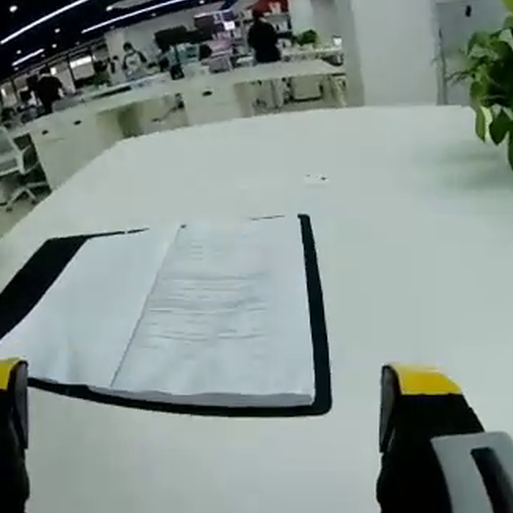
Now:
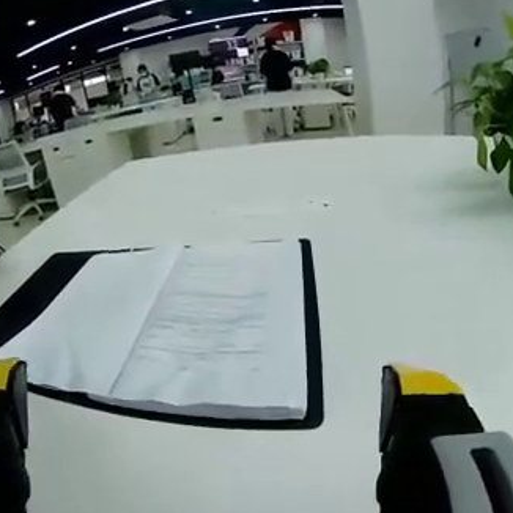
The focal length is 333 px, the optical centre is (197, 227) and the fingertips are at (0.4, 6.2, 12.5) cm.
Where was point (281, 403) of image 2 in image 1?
[287, 389]
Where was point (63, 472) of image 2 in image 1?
[70, 470]
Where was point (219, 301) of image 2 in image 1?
[219, 283]
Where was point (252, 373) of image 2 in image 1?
[257, 359]
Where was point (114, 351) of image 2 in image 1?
[113, 341]
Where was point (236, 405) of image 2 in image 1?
[242, 393]
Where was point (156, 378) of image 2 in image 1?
[158, 367]
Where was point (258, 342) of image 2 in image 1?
[262, 325]
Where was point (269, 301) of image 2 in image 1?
[271, 281]
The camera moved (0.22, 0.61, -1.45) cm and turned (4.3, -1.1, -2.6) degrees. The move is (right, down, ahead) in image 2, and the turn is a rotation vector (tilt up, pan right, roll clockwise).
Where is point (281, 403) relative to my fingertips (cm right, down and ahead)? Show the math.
Same point in image 1: (287, 389)
Lens distortion: too large to triangulate
Depth by eye ≈ 24.4 cm
Right of the camera ≈ 7.0 cm
Down from the camera ≈ 14.7 cm
From the fingertips = (right, down, depth) − fingertips = (7.0, 14.7, 24.4) − (0.4, 6.2, 12.5) = (6.6, 8.5, 11.9) cm
Between the fingers? no
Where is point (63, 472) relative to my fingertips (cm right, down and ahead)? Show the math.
Same point in image 1: (70, 470)
Lens distortion: too large to triangulate
Depth by eye ≈ 21.7 cm
Right of the camera ≈ -11.8 cm
Down from the camera ≈ 21.7 cm
From the fingertips = (right, down, depth) − fingertips = (-11.8, 21.7, 21.7) − (0.4, 6.2, 12.5) = (-12.2, 15.5, 9.2) cm
Between the fingers? no
